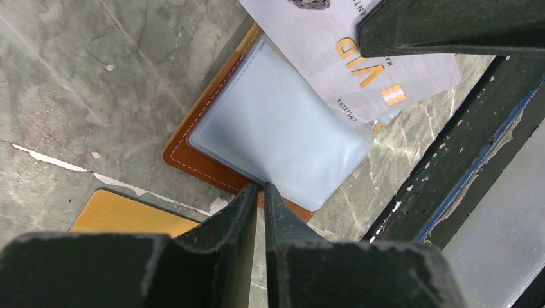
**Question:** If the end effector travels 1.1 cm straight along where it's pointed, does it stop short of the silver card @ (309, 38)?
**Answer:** Yes.

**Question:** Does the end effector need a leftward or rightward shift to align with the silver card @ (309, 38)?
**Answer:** Right.

